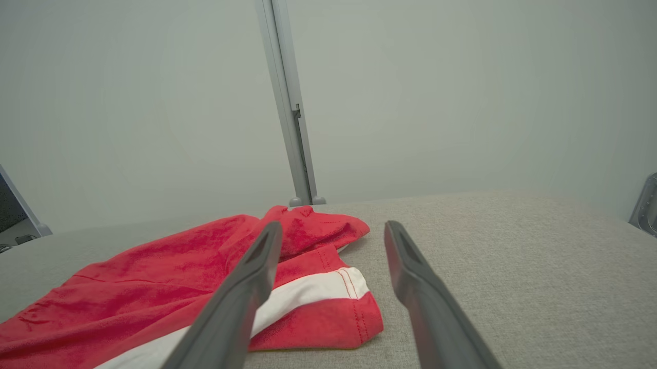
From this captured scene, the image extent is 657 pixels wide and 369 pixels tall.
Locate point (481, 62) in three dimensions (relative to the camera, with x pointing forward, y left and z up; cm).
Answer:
(55.8, -34.6, 32.7)

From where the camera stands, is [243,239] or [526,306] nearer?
[526,306]

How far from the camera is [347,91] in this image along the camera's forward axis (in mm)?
613

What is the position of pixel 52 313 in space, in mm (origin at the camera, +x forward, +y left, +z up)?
(194, 222, -87)

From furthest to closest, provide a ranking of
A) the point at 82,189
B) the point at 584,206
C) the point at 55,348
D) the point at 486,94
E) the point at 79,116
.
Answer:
the point at 82,189, the point at 79,116, the point at 486,94, the point at 584,206, the point at 55,348

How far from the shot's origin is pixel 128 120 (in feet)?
2.228

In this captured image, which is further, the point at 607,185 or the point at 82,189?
the point at 82,189

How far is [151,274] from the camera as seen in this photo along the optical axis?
9.39 inches

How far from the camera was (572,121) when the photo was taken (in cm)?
59.1

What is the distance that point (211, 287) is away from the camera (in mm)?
234

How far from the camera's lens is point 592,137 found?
0.603 metres

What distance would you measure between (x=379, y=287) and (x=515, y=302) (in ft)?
0.352

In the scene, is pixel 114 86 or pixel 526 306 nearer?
pixel 526 306

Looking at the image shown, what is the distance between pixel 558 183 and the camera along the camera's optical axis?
2.179ft

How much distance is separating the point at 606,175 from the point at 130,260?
3.377 ft

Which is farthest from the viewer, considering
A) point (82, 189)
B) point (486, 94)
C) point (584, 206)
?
point (82, 189)

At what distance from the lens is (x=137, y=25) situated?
0.573m

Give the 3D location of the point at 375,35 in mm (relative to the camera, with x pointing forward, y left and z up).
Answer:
(553, -107, 382)

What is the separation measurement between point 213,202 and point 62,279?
0.492 meters

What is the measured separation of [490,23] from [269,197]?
0.683 metres

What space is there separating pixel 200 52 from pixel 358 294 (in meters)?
0.679

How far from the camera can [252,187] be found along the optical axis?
29.66 inches

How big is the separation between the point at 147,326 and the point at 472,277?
268 mm
